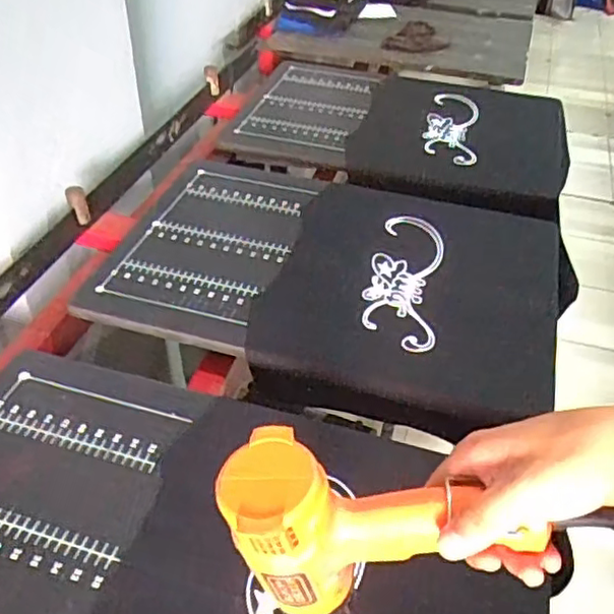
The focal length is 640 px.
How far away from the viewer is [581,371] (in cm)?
209.1

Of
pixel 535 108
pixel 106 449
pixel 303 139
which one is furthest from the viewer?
pixel 535 108

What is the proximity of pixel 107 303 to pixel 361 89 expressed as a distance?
0.811 m

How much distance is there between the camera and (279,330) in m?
0.802

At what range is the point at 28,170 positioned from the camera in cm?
89.1

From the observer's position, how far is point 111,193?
1.074m

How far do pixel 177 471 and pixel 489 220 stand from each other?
617mm

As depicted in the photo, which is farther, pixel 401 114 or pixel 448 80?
pixel 448 80

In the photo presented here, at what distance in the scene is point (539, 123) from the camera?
1.341m

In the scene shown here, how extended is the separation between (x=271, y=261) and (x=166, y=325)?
185mm

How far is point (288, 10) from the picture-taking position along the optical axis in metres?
1.614

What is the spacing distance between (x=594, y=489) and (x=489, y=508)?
0.056 meters

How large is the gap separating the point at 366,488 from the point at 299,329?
232 millimetres

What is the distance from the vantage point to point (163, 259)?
2.989ft

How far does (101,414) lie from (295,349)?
9.22 inches

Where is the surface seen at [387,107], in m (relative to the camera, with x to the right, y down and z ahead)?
(0.160, -0.395, 1.276)

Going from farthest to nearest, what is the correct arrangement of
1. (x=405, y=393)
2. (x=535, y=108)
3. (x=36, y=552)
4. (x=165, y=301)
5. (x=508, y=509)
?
(x=535, y=108) → (x=165, y=301) → (x=405, y=393) → (x=36, y=552) → (x=508, y=509)

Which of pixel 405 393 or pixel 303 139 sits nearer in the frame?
pixel 405 393

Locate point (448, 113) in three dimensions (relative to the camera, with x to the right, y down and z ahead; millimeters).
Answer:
(295, -403, 1343)

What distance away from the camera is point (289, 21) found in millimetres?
1630

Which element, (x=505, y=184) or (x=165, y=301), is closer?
(x=165, y=301)

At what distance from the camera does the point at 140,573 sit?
561 mm

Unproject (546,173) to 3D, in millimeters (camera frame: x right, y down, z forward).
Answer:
(504, -282, 1358)
